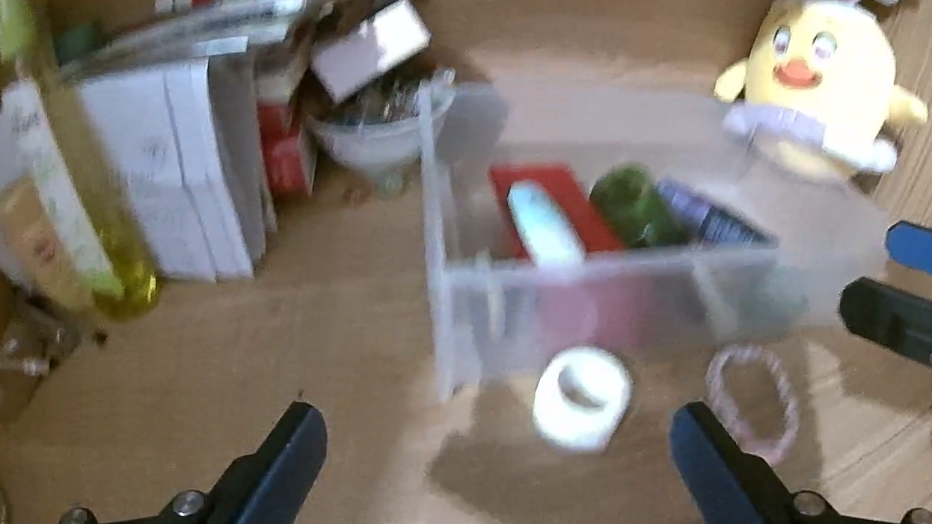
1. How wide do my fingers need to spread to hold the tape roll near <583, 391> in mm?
~37 mm.
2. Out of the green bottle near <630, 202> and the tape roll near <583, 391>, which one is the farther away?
The green bottle.
